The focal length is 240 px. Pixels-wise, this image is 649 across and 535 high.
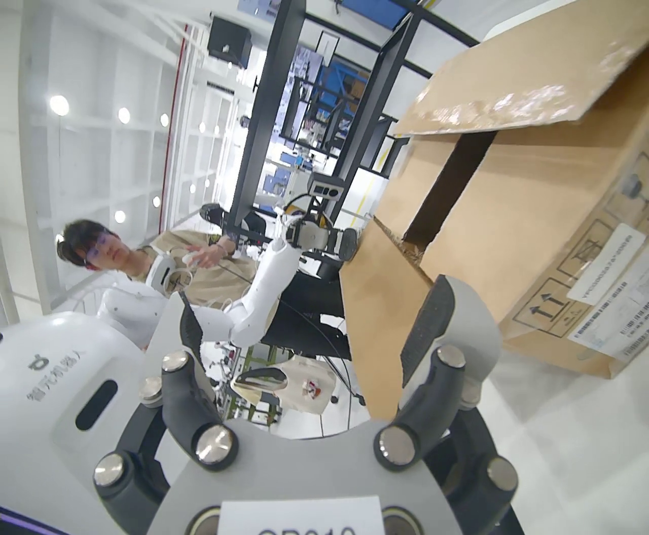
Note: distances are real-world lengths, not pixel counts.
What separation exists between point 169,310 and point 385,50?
1.111 meters

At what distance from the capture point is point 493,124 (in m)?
0.168

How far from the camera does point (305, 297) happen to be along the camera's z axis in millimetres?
1103

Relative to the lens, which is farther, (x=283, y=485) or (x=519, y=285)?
(x=519, y=285)

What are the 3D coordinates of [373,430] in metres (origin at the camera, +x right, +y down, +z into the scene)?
(0.014, 0.040, 0.060)

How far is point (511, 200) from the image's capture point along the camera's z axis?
16.2 cm

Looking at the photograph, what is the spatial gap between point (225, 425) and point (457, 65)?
401mm

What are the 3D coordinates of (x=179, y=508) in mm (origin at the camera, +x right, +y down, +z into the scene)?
(-27, 47, 46)

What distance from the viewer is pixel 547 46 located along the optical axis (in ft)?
0.488

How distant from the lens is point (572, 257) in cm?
12.9

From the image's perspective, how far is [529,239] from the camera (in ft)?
0.473

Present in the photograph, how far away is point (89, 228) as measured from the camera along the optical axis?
3.018 feet

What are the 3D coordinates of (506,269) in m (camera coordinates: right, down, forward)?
(0.125, 0.000, 0.155)

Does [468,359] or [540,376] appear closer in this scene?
[468,359]

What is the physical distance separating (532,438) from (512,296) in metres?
0.204

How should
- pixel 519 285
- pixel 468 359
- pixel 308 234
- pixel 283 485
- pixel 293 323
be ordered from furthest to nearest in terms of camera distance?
pixel 293 323 → pixel 308 234 → pixel 519 285 → pixel 468 359 → pixel 283 485

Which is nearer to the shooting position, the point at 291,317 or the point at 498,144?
the point at 498,144

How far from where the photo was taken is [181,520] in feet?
0.147

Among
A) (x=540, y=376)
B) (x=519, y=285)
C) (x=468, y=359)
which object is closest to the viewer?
(x=468, y=359)

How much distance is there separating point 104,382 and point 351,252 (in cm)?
39.1

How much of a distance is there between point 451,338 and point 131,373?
0.417 metres

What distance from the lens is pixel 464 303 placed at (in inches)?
3.10

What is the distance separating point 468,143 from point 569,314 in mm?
190
